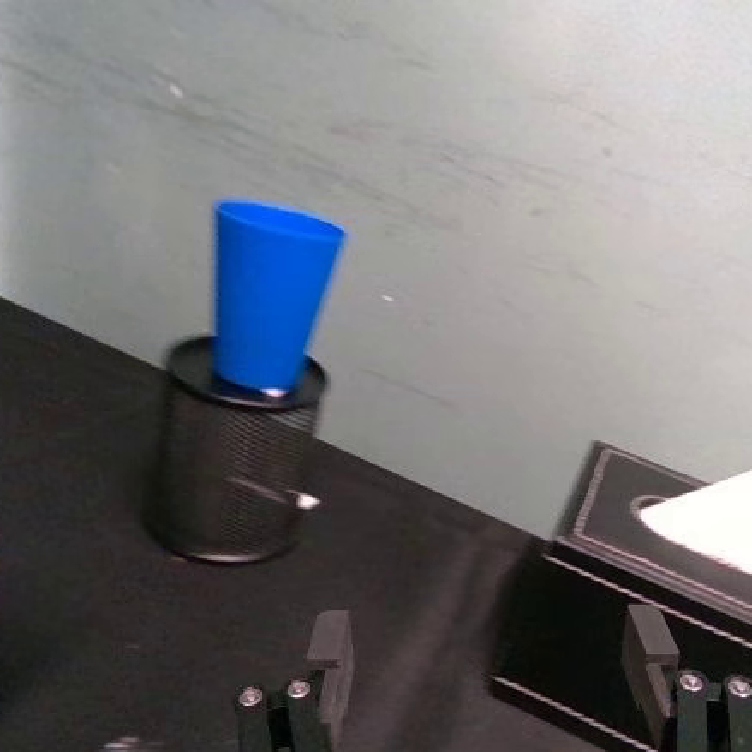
### Planning a pinch grasp: is the blue cup narrower than the 10 cm finger gap? Write 1 for yes and 0 for no.
1

### Depth to the blue cup, please. [cm] Answer in a sentence.
The depth is 30.1 cm.

### What is the longest measurement of the blue cup? [cm] Tell me briefly.
Probably 9.4 cm.

